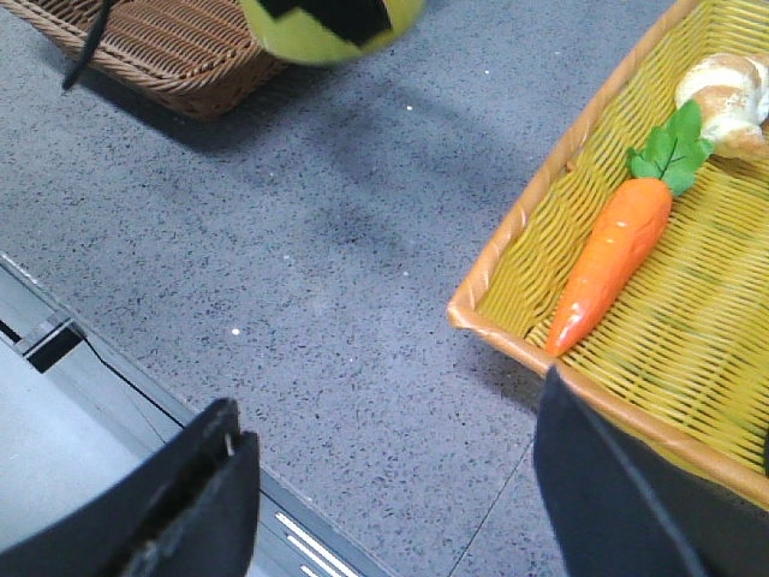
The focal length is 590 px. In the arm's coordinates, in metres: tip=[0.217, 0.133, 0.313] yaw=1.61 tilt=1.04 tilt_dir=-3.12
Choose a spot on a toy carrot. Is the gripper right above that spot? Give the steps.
Toy carrot: pixel (631, 222)
Where the gripper would land: below the picture
Offset right in the picture ≈ 0.150 m
Offset up in the picture ≈ 0.201 m
Picture right, in the arm's axes = (cos(yaw), sin(yaw)) = (cos(1.61), sin(1.61)) = (-0.039, 0.999)
Picture up, in the arm's axes = (-sin(yaw), cos(yaw)) = (-0.999, -0.039)
Move = offset right * picture right + offset up * picture up = 0.150 * (-0.039, 0.999) + 0.201 * (-0.999, -0.039) = (-0.207, 0.142) m
Goal = tip + move = (0.217, 0.133) + (-0.207, 0.142) = (0.010, 0.275) m
Distance to move = sqrt((-0.207)^2 + 0.142^2) = 0.251 m
Lined up (within 0.02 m)? 0.251 >= 0.02, so no
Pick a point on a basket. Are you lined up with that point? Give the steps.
Basket: pixel (674, 366)
Where the gripper would land: below the picture
Offset right in the picture ≈ 0.166 m
Offset up in the picture ≈ 0.126 m
Picture right, in the arm's axes = (cos(yaw), sin(yaw)) = (cos(1.61), sin(1.61)) = (-0.039, 0.999)
Picture up, in the arm's axes = (-sin(yaw), cos(yaw)) = (-0.999, -0.039)
Move = offset right * picture right + offset up * picture up = 0.166 * (-0.039, 0.999) + 0.126 * (-0.999, -0.039) = (-0.132, 0.161) m
Goal = tip + move = (0.217, 0.133) + (-0.132, 0.161) = (0.085, 0.294) m
Distance to move = sqrt((-0.132)^2 + 0.161^2) = 0.208 m
Lined up (within 0.02 m)? 0.208 >= 0.02, so no
